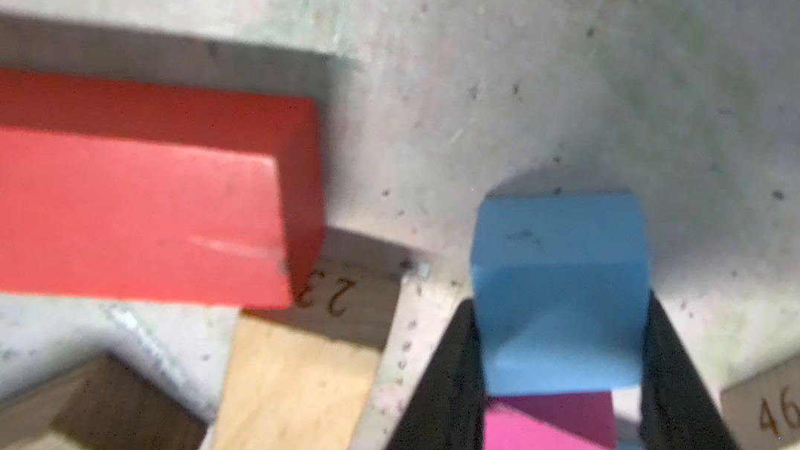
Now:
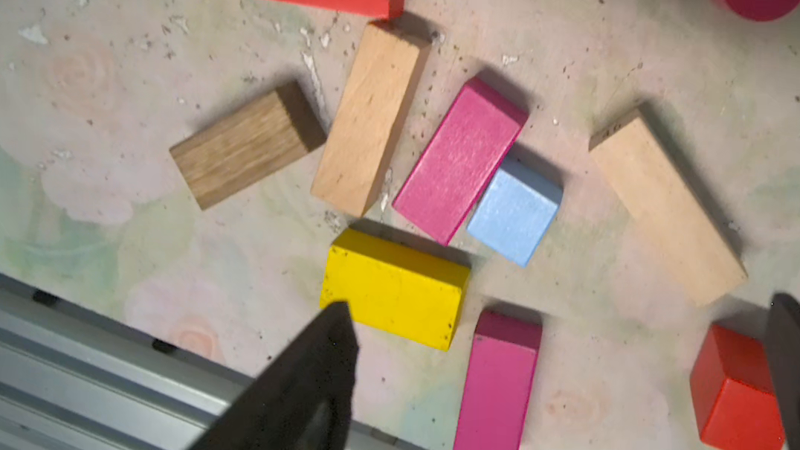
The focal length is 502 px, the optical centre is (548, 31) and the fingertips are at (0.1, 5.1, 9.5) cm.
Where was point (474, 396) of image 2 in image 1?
out of view
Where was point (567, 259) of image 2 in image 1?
out of view
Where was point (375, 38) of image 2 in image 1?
[267, 341]
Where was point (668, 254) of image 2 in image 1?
out of view
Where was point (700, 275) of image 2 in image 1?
out of view
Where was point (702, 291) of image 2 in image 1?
out of view
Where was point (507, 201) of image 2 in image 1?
out of view
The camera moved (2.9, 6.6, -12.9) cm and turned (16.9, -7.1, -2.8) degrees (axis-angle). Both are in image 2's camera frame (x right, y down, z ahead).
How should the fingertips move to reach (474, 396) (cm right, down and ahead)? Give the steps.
In image 1: out of view, so can't triangulate
Depth by eye ≈ 21.4 cm
Right of the camera ≈ -3.2 cm
Down from the camera ≈ 14.5 cm
Offset = (right, down, depth) − fingertips = (-3.2, 14.5, 21.4) − (0.1, 5.1, 9.5) = (-3.3, 9.4, 11.9) cm
Between the fingers? no
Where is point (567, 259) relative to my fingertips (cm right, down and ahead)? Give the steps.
In image 1: out of view, so can't triangulate
Depth by eye ≈ 21.8 cm
Right of the camera ≈ 0.8 cm
Down from the camera ≈ 9.2 cm
Offset = (right, down, depth) − fingertips = (0.8, 9.2, 21.8) − (0.1, 5.1, 9.5) = (0.7, 4.1, 12.3) cm
Between the fingers? no
